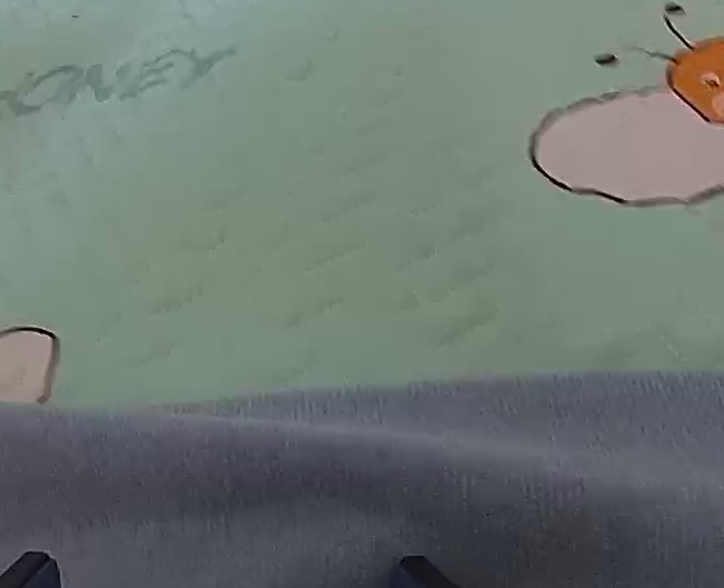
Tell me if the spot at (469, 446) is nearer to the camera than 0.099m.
no
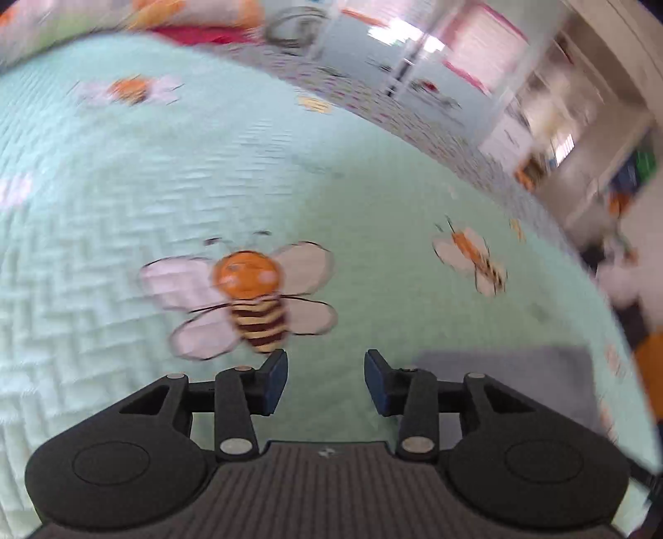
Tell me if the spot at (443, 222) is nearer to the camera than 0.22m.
no
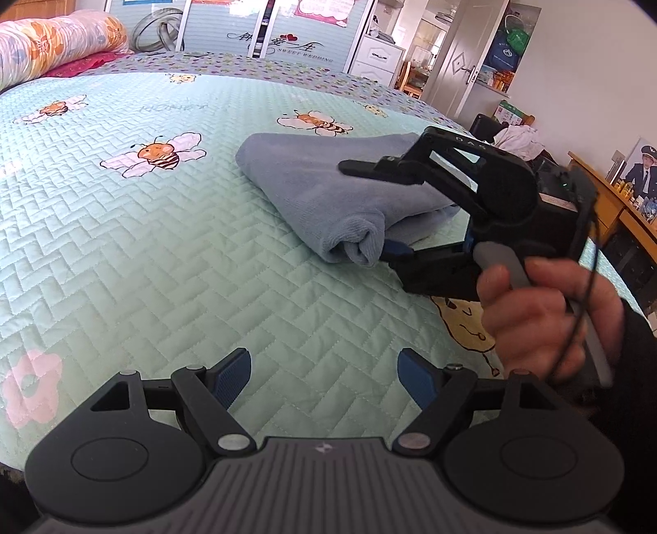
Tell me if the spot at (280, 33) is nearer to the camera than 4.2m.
yes
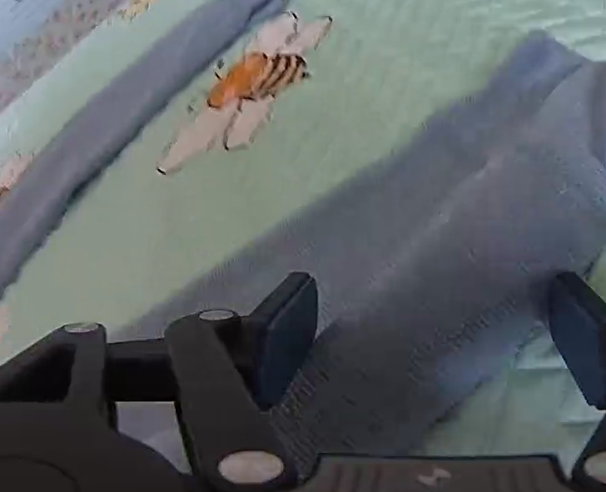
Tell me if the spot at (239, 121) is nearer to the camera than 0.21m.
no
